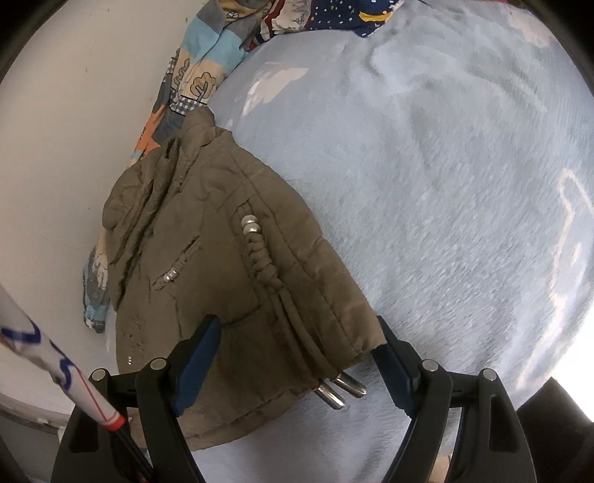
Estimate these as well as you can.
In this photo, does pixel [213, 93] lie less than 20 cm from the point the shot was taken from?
No.

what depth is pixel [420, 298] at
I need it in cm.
Somewhere near 10.2 cm.

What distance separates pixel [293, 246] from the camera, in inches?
Somewhere near 4.8 in.

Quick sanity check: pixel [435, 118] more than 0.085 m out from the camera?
Yes.

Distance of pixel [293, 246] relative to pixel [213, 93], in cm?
Just about 71.5 cm.

